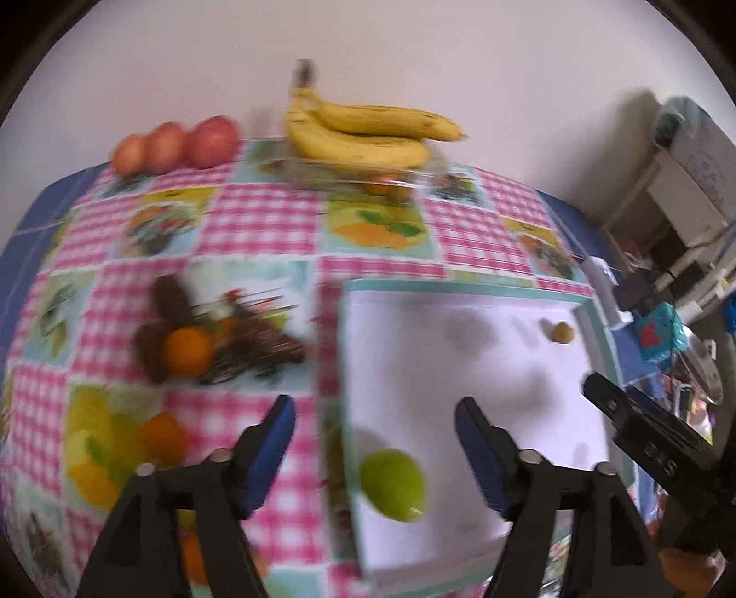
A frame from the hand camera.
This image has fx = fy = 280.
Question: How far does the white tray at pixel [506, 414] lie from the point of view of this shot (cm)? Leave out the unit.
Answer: 21.1

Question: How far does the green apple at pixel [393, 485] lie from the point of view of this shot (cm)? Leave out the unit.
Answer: 13.4

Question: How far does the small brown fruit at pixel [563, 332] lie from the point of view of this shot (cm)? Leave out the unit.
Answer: 24.4

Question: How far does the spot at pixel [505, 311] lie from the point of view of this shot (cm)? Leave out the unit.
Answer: 26.0

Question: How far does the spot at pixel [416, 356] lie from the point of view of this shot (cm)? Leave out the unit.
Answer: 21.9

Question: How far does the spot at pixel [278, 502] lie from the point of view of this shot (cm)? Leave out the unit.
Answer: 15.4

